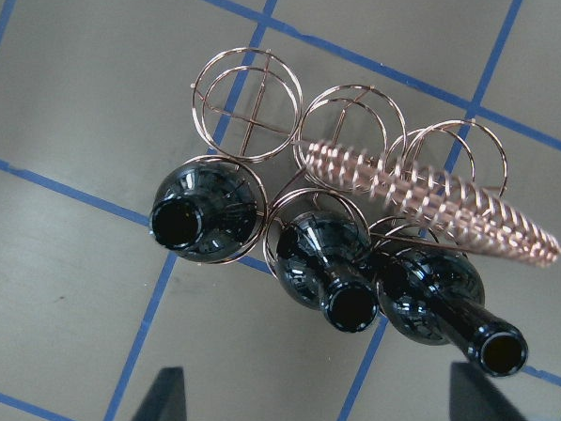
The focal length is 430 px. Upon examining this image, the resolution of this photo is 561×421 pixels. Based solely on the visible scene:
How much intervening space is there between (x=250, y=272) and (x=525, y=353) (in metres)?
0.298

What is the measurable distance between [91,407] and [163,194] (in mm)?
319

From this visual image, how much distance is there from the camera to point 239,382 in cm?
47.6

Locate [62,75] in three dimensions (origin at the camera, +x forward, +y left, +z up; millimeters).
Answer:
(446, 223, 138)

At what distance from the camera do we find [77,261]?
46.2 cm

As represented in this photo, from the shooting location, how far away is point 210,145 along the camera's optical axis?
0.443 metres

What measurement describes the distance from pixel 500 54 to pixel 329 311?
0.379 meters

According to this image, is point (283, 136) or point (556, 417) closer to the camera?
point (283, 136)

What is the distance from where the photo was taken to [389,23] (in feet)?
1.462

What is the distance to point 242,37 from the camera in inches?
17.51

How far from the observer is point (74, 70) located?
445mm

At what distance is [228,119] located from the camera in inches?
17.76

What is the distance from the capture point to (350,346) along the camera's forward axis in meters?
0.474

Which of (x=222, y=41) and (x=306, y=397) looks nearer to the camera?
(x=222, y=41)

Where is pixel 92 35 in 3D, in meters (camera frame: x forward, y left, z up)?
(0.442, 0.191, 0.178)

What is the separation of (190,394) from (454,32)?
47.7 cm

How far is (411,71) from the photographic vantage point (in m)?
0.450

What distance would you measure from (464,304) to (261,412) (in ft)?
1.038

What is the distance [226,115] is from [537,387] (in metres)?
0.457

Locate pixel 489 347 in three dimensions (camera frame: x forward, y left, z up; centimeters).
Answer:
(21.0, -10.2, -6.7)
